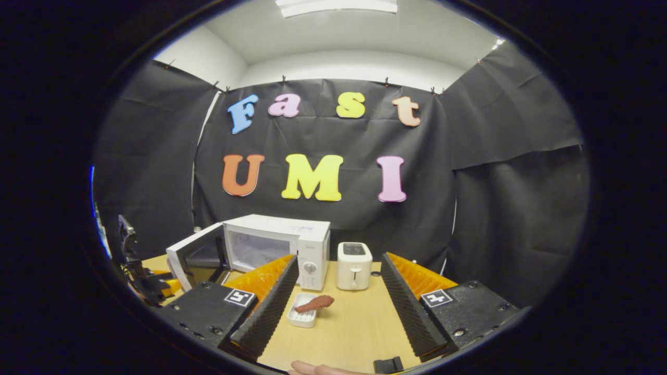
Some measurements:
The spot at (416, 91) — depth, in cm?
Answer: About 97.3 centimetres.
How far do you reckon the spot at (345, 133) is from the spot at (416, 91), in cm?
Answer: About 74.8 centimetres.
I want to know how far the spot at (345, 133) is from the camera. (in cm)
Answer: About 98.8 centimetres.
How far into the scene is the spot at (339, 123), counting from the camera, in cm?
Answer: About 99.8 centimetres.
Which one is deeper in the image, the spot at (466, 261) or the spot at (316, 91)?
Answer: The spot at (316, 91).
how far is the spot at (466, 261) from the spot at (316, 91) in real life
(in cm)
Answer: About 157.6 centimetres.
what is distance of the spot at (399, 123) to the camera
(in cm)
Answer: About 95.8 centimetres.
